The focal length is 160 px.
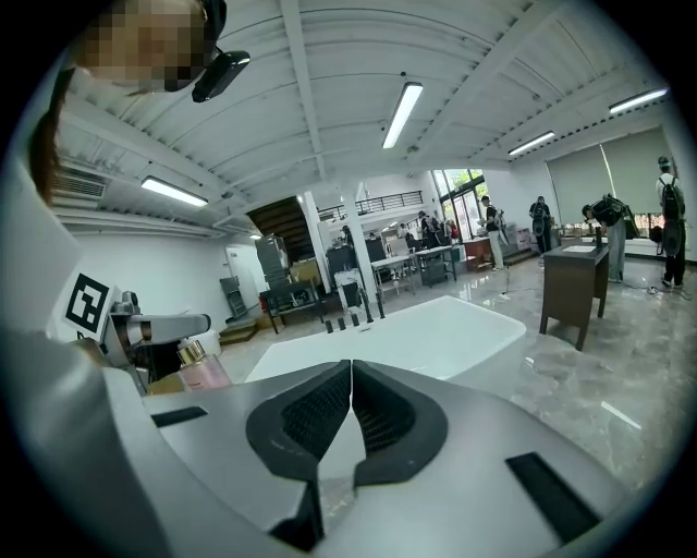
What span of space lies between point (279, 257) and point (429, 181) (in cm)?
592.6

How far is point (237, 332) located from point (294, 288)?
5.944 feet

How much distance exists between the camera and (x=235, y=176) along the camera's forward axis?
2.208 metres

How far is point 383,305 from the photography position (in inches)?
121.64

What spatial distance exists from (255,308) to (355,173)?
4.518 meters

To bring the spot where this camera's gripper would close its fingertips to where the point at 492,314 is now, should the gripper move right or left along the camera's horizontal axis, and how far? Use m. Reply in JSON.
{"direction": "right", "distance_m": 0.829}

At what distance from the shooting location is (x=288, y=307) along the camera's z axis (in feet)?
10.698

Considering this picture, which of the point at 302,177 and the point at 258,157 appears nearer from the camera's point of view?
the point at 258,157

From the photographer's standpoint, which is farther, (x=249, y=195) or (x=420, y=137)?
(x=249, y=195)

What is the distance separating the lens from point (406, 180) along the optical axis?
17.692 ft

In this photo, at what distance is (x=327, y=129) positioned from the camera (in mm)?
1859

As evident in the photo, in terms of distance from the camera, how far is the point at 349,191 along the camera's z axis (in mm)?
3180

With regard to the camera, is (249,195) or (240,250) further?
(240,250)

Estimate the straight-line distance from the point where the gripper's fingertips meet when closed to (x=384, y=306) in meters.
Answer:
3.007

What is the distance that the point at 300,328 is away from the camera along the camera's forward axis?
3.006 metres

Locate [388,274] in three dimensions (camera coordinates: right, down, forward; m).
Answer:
(0.857, -0.120, 3.853)

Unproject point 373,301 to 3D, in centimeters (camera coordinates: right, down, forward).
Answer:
(44.2, 47.4, 346.1)

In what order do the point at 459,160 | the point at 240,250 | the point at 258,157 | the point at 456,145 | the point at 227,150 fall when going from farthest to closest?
the point at 240,250 > the point at 459,160 > the point at 456,145 > the point at 258,157 > the point at 227,150

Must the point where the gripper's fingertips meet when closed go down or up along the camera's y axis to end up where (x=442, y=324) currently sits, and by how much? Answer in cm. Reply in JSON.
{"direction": "down", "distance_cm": 26.2}

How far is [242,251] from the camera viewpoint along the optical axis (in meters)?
4.786

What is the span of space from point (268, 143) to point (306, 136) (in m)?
0.555

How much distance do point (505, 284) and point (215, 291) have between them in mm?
6242

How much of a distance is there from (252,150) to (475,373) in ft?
10.609

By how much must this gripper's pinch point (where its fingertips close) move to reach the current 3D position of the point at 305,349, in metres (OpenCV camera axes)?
(-0.321, 0.440, 0.974)

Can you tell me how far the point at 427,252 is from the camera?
10.780 feet

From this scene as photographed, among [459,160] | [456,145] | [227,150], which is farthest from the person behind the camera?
[459,160]

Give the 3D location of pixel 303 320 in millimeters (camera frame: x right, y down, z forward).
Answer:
(-1038, 888, 3350)
